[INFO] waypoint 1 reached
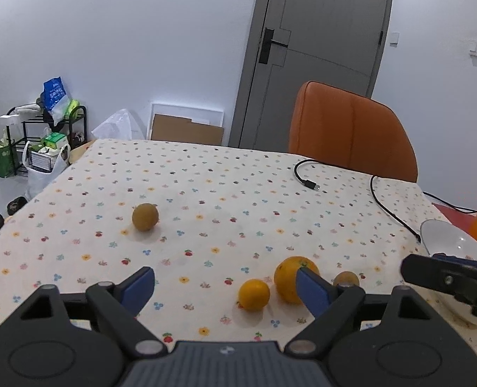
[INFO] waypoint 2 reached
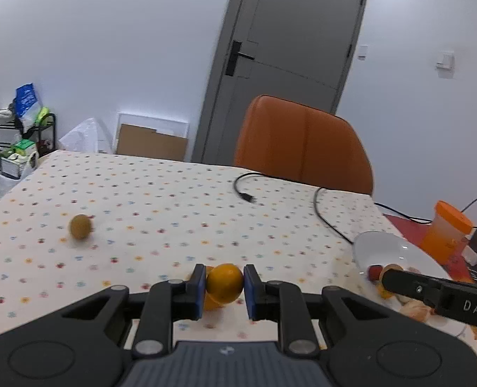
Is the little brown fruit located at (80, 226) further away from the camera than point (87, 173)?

no

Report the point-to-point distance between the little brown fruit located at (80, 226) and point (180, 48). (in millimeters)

1489 millimetres

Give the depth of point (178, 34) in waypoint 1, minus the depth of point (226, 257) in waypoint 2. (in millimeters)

1058 millimetres

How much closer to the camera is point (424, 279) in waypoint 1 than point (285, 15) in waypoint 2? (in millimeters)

1233 millimetres

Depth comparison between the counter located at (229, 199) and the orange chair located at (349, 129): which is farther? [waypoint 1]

the orange chair

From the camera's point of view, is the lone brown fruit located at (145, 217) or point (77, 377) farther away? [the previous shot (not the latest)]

the lone brown fruit located at (145, 217)

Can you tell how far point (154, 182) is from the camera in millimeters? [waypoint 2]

393 millimetres

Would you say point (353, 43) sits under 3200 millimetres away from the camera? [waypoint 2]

yes

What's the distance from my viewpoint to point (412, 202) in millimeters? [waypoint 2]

991 millimetres

